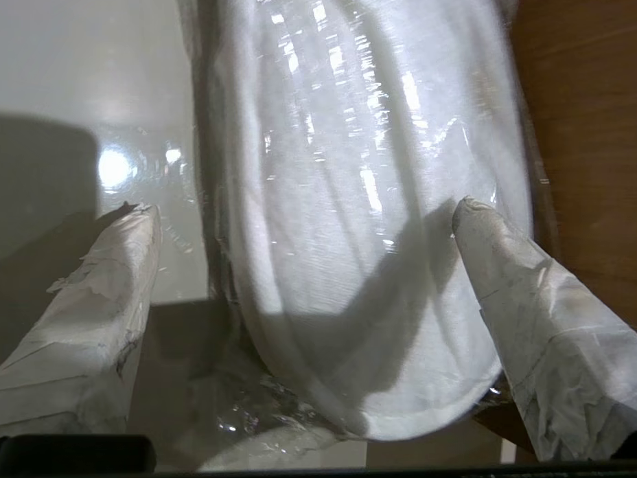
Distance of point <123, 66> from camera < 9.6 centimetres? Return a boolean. False
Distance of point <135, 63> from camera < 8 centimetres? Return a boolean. False
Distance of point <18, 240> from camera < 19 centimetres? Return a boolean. True
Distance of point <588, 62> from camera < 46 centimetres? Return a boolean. True
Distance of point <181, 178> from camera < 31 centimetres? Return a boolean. True
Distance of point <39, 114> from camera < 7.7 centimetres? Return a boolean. False
